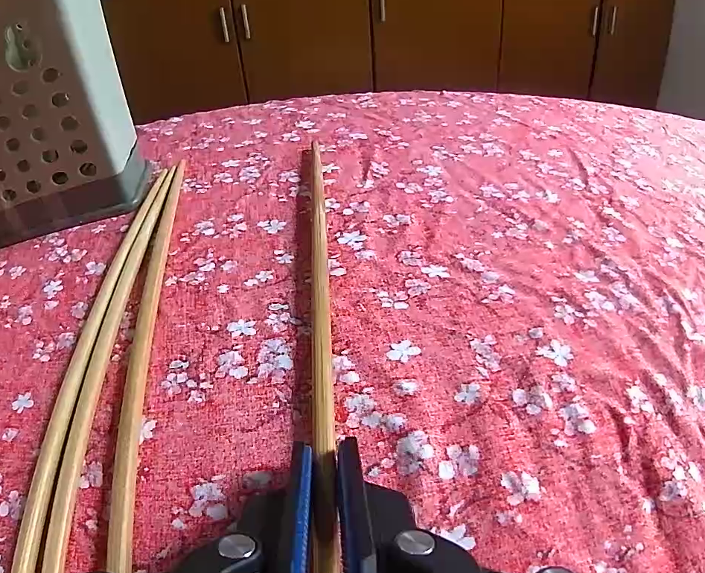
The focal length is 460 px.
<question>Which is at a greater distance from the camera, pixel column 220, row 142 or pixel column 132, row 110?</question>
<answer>pixel column 132, row 110</answer>
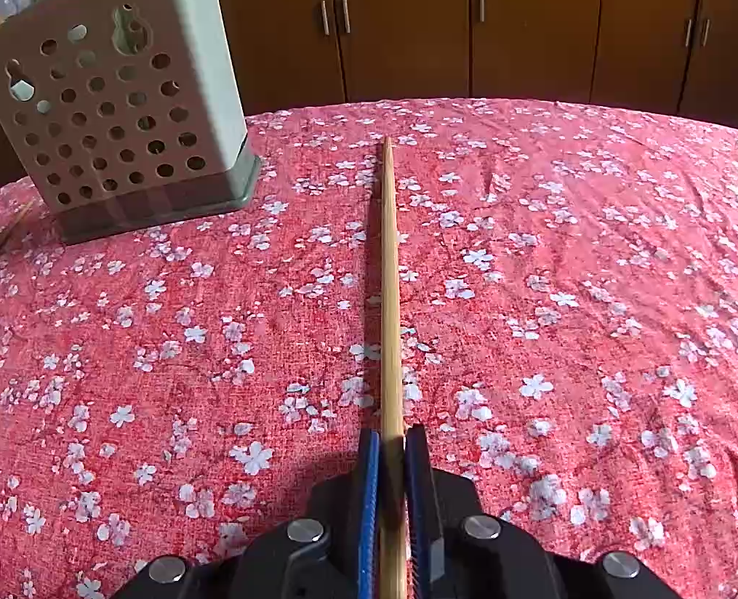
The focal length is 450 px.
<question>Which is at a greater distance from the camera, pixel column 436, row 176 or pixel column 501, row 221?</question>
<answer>pixel column 436, row 176</answer>
